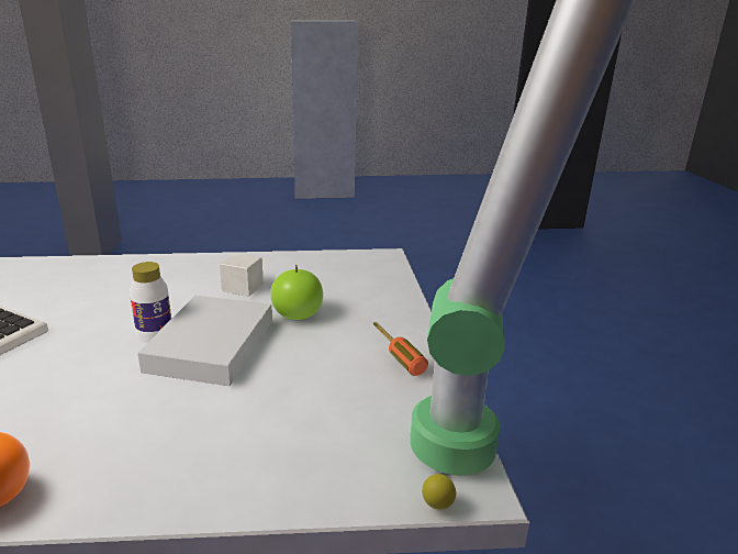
- In this picture, how far from the camera is the box seen at <207, 340>? Give it in centimeters.
- 62.5 centimeters.
- Okay, the block seen at <242, 274> versus the spot at pixel <502, 373>: which one's closer to the camera?
- The block seen at <242, 274>.
- Guess how far the bottle seen at <148, 300> is from the lens. Give it in centimeters.
- 64.1 centimeters.
- For my depth test, please say which of the spot at pixel <567, 69> and the spot at pixel <566, 536> is the farther object.
- The spot at pixel <566, 536>.
- From the camera's point of view, which is nearer: the spot at pixel <194, 376> or the spot at pixel <610, 55>?
- The spot at pixel <610, 55>.
- Which is further into the scene, the spot at pixel <159, 521> or the spot at pixel <236, 296>?
- The spot at pixel <236, 296>.
- how far between the bottle seen at <148, 300> and the block seen at <242, 274>
Give it in centimeters.
- 15.1 centimeters.
